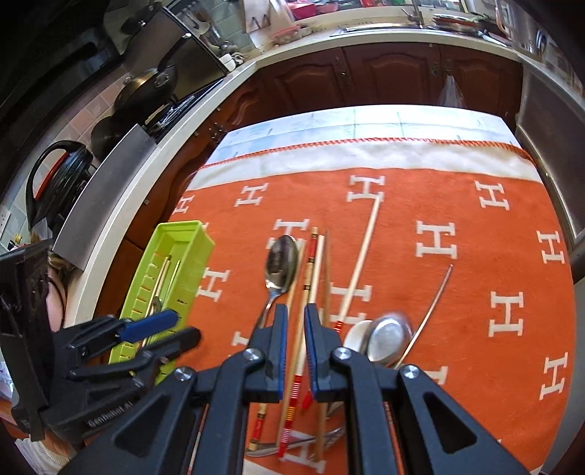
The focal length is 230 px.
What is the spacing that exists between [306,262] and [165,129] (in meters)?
0.595

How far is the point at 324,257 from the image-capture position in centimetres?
24.0

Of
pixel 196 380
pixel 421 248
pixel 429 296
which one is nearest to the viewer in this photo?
pixel 196 380

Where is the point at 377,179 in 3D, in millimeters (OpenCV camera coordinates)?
(109, -93, 265)

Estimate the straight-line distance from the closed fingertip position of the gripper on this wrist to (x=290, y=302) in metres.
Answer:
0.102

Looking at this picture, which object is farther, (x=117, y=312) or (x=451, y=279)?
(x=117, y=312)

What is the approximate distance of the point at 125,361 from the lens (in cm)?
10.0

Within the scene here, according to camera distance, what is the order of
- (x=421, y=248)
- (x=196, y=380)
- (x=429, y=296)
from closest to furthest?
(x=196, y=380), (x=429, y=296), (x=421, y=248)

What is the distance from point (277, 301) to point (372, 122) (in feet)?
1.120

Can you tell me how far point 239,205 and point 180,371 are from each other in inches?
11.88

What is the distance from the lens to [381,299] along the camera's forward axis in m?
0.197

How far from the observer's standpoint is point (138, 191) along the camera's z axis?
14.73 inches

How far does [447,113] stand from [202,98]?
679 millimetres

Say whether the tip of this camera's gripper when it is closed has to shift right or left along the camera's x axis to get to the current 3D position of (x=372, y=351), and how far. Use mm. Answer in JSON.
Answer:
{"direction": "right", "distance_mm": 62}

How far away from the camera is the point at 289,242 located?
0.237 m

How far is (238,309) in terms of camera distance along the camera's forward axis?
24.9 cm

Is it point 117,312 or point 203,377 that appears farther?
point 117,312

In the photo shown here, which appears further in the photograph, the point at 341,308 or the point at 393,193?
the point at 393,193

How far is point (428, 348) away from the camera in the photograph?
6.24 inches

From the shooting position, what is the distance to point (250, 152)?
1.372 feet

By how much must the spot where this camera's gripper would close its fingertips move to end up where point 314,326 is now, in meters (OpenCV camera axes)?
(0.009, -0.002, -0.031)

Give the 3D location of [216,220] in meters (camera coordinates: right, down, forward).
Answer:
(-0.123, -0.051, 0.344)

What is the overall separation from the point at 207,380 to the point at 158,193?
0.501m

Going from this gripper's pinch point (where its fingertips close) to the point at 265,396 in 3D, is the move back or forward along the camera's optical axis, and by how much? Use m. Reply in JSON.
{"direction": "back", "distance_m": 0.062}

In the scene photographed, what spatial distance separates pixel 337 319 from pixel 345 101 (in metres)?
0.893

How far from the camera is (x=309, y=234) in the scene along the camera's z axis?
26.3 cm

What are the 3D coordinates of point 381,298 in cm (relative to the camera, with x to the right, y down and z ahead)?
(8.3, 4.4, 19.8)
